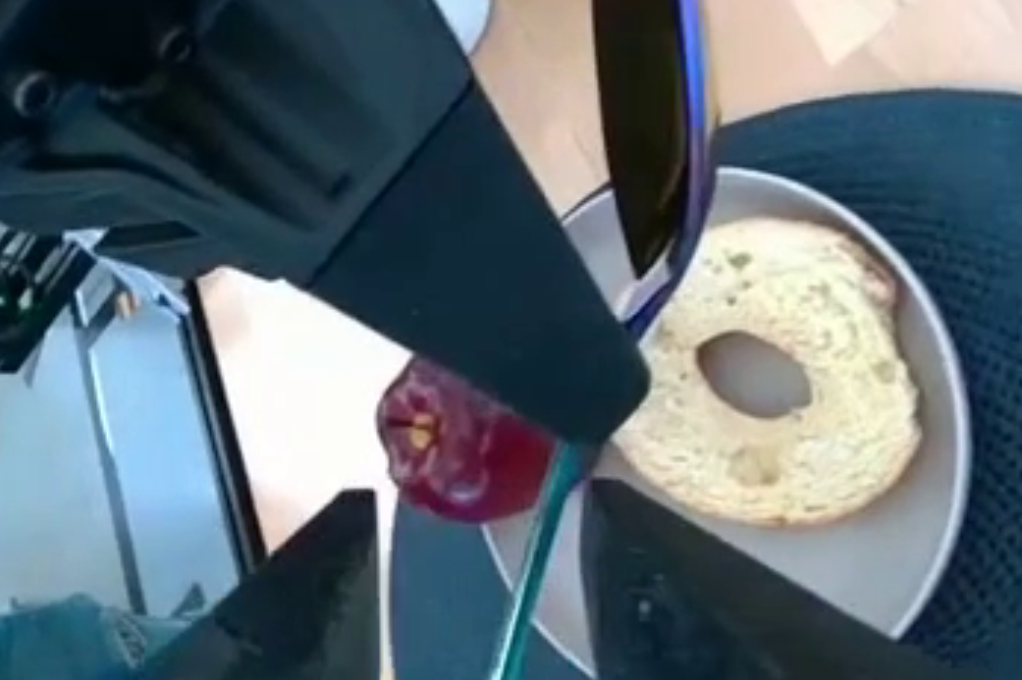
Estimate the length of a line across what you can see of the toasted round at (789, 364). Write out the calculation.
Real size: about 9.6 cm
Endpoints: (743, 519), (829, 231)
Apparent size = sqrt((829 - 743)^2 + (519 - 231)^2) = 301 px
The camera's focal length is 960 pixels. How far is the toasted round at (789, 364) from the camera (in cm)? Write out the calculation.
Depth = focal length * real size / apparent size = 960 * 9.6 / 301 = 30.6 cm
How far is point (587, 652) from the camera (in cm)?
36.1
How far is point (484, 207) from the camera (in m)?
0.103
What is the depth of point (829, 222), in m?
0.298
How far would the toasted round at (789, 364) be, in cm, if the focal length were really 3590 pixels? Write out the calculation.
Depth = focal length * real size / apparent size = 3590 * 9.6 / 301 = 114.5 cm
